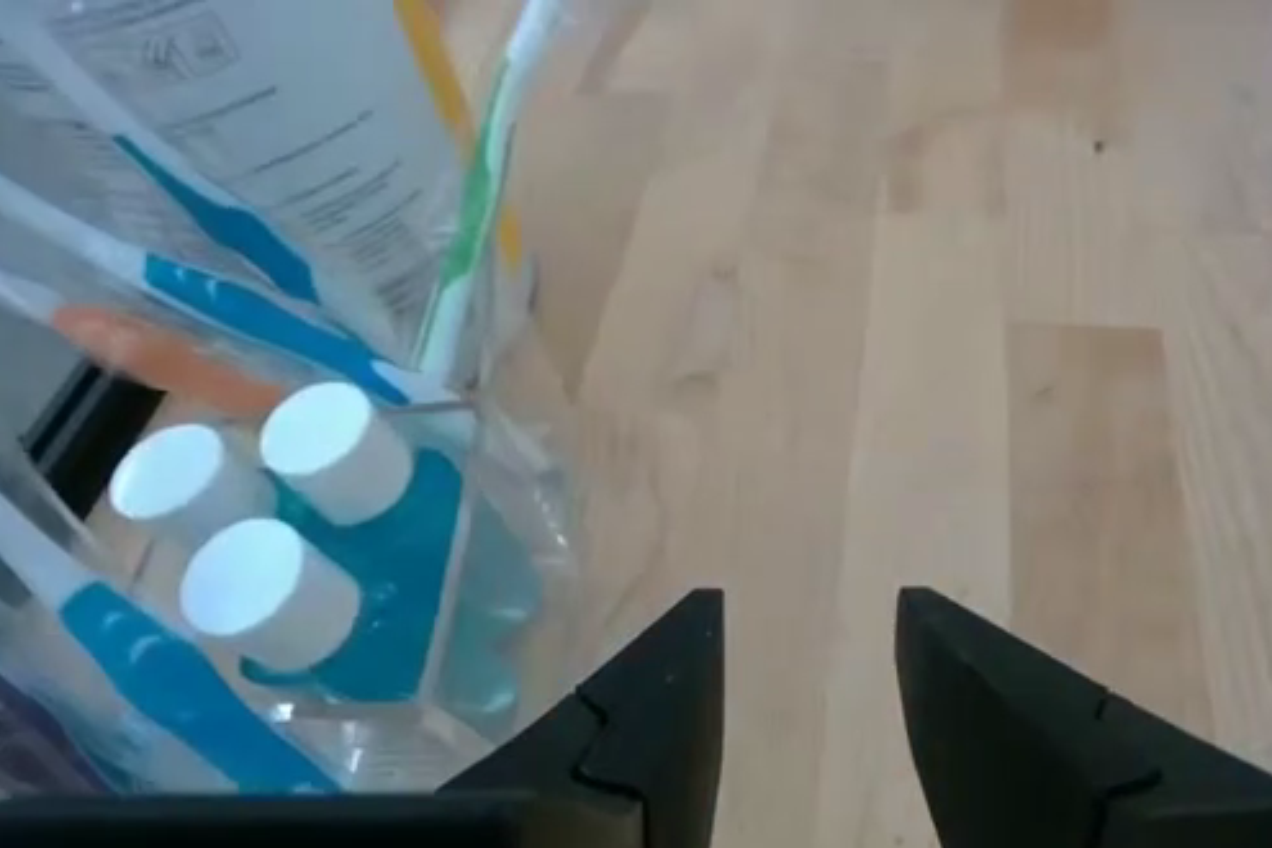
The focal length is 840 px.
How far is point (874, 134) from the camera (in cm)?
33.5
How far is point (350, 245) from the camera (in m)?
0.229
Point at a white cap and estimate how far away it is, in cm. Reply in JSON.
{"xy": [268, 594], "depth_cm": 14.0}
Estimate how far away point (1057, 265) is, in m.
0.285
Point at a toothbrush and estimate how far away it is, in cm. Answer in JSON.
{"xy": [170, 684], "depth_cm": 13.2}
